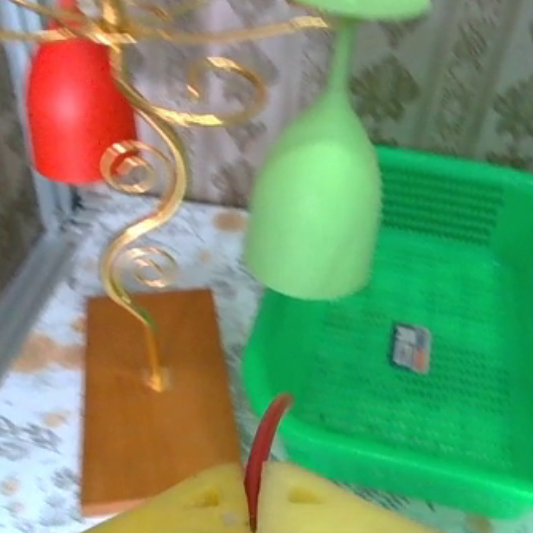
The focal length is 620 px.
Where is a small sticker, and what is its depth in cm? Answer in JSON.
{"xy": [409, 341], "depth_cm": 57.5}
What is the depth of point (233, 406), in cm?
52.1
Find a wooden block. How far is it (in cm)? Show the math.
Location: (148, 438)
Edge pixels: (85, 407), (229, 394)
Size in pixels = sqrt((229 - 85)**2 + (407 - 394)**2) = 145 px
True size ~ 11.6 cm
Depth = focal length * true size / size in pixels = 620 * 11.6 / 145 = 49.6 cm
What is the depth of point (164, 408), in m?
0.497
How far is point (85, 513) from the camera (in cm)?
43.7
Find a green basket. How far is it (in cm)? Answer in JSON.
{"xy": [463, 382], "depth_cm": 54.4}
